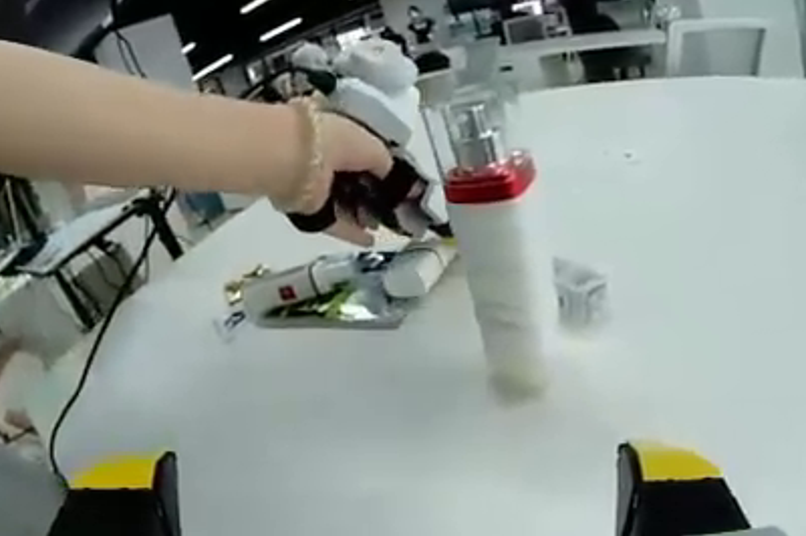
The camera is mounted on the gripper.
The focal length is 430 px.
Would a ruler show the bottle located at (488, 170) as wider than 7 cm?
A) Yes
B) No

B) No

Depth estimate for the bottle located at (488, 170), please.
A) 4.2 cm
B) 17.9 cm
C) 8.7 cm
D) 2.1 cm

B) 17.9 cm

